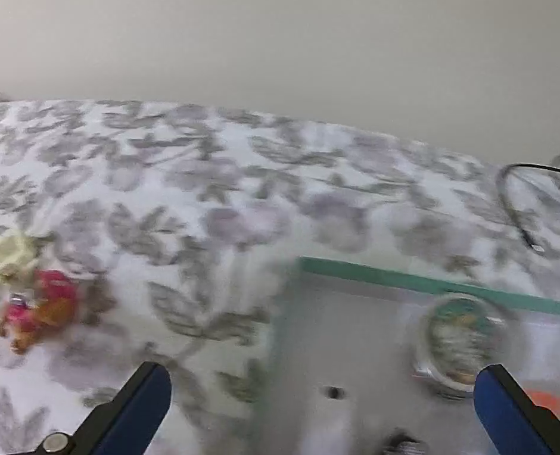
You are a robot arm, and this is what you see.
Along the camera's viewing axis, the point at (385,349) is 227mm out.
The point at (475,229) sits 290mm from the camera.
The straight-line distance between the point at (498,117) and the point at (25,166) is 569mm.
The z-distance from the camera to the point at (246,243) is 288mm.
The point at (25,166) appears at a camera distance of 371mm.
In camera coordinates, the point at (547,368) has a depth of 206mm.
